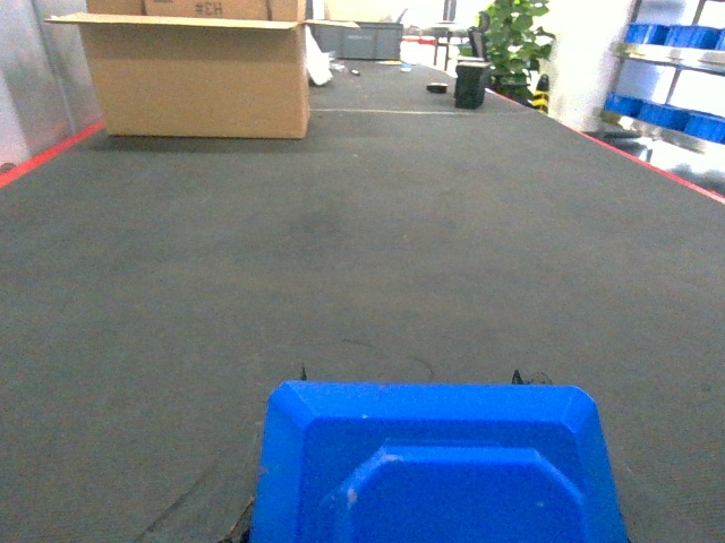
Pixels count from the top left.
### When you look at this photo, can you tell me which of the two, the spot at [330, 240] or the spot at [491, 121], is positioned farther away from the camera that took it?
the spot at [491, 121]

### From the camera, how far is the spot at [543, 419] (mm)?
67 mm

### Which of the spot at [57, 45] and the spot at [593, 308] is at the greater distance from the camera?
the spot at [57, 45]

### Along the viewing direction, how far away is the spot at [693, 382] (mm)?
422 mm

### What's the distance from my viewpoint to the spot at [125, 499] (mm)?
307 mm

